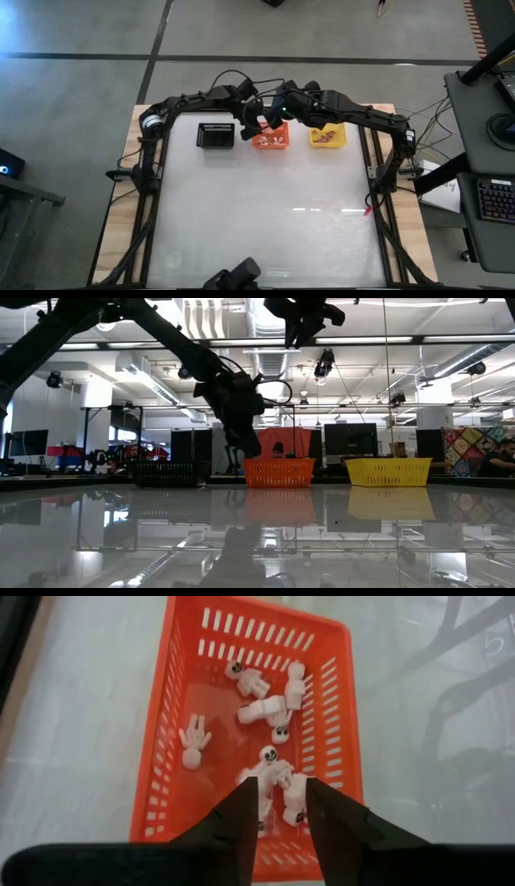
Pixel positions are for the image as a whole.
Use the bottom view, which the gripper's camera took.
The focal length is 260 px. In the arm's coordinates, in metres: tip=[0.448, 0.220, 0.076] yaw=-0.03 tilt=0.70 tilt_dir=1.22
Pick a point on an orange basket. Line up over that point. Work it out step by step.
Orange basket: pixel (157, 785)
Where the gripper would land: (246, 803)
Error right in the image ≈ -0.054 m
Error up in the image ≈ 0.005 m
Image right, in the arm's axes = (cos(yaw), sin(yaw)) = (cos(-0.03), sin(-0.03)) = (1.000, -0.030)
Image up, in the arm's axes = (-sin(yaw), cos(yaw)) = (0.030, 1.000)
Move = error right × image right + error up × image up = -0.054 × (1.000, -0.030) + 0.005 × (0.030, 1.000) = (-0.054, 0.007) m
Target = tip + move = (0.448, 0.220) + (-0.054, 0.007) = (0.394, 0.227) m
Distance to move = √((-0.054)² + 0.007²) = 0.054 m
Lined up before the move (within 0.02 m)? 0.054 ≥ 0.02, so no
